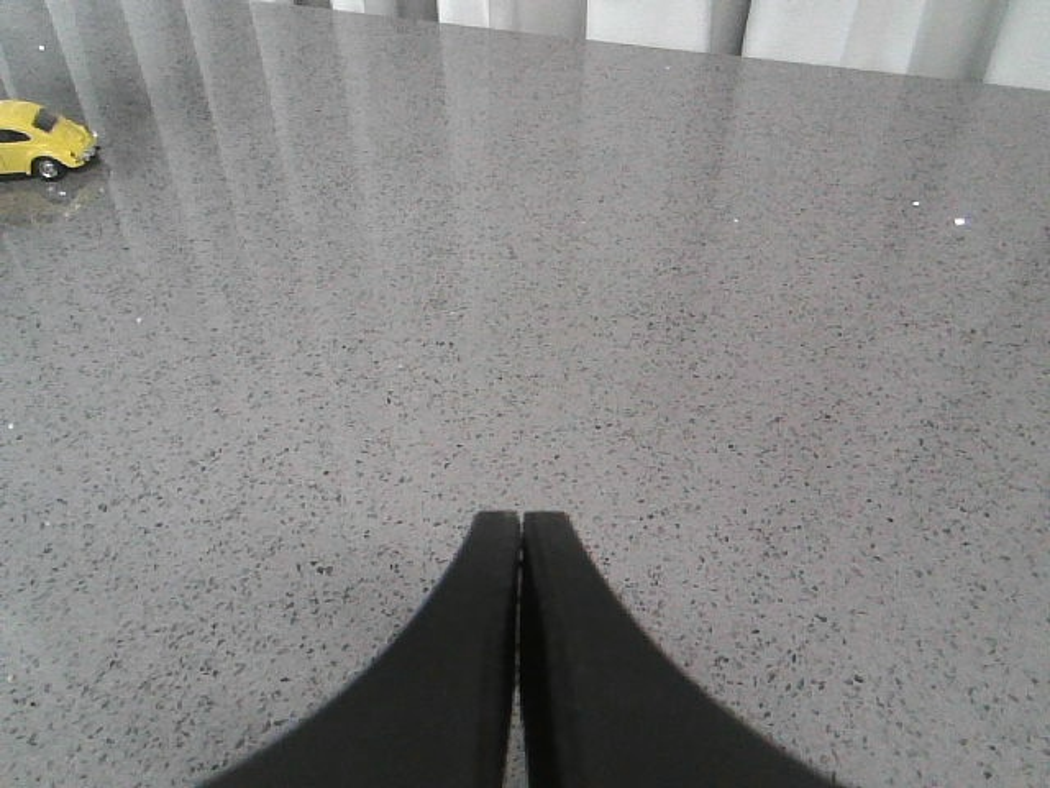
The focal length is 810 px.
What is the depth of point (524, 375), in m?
0.40
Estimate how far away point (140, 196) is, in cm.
52.2
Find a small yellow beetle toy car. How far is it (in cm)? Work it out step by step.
Position in the image: (41, 143)
Edges: (48, 110), (48, 179)
Span in the image = 179 - 110 = 69 px
Actual span: about 4.9 cm
Depth = focal length * actual span / span in the image = 810 * 4.9 / 69 = 57.5 cm
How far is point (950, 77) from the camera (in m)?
0.65
